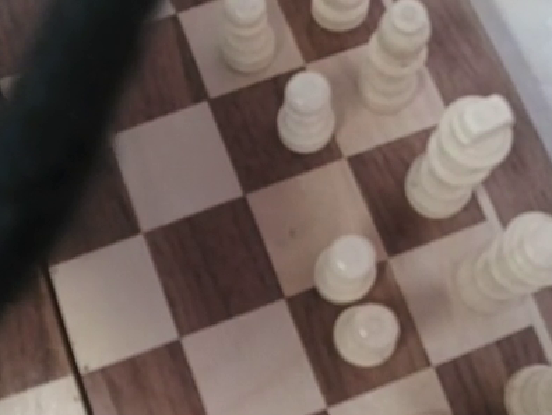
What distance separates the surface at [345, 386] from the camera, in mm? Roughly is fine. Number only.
181
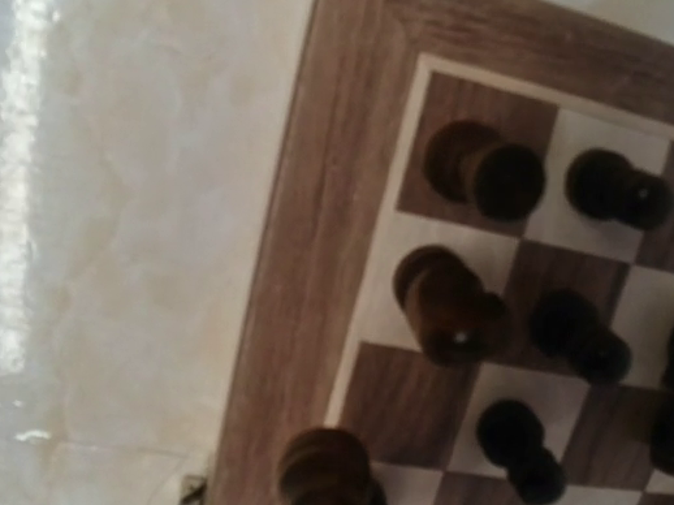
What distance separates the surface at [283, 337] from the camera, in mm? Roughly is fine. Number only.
148
